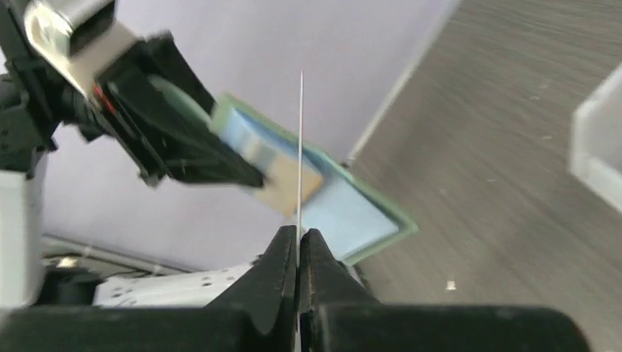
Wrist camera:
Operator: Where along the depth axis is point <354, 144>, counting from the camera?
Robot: 33.2 inches
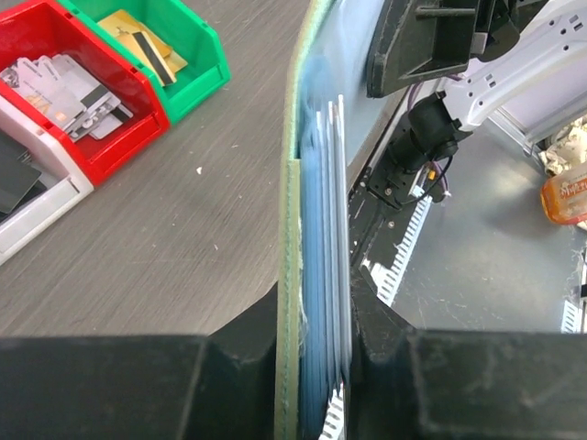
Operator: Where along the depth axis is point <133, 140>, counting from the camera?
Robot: 18.8 inches
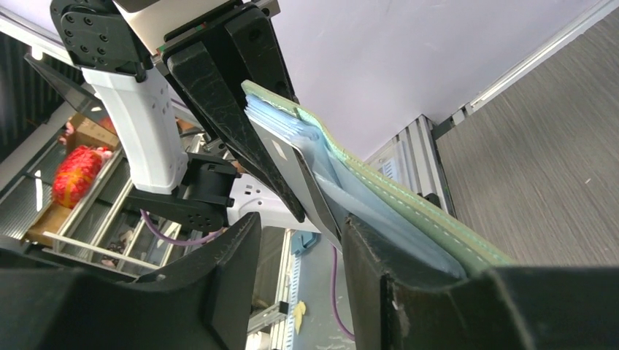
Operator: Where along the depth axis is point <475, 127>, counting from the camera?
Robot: 21.4 inches
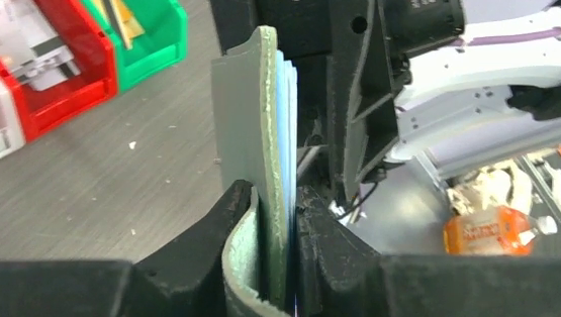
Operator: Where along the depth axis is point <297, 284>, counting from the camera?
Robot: 4.3 inches
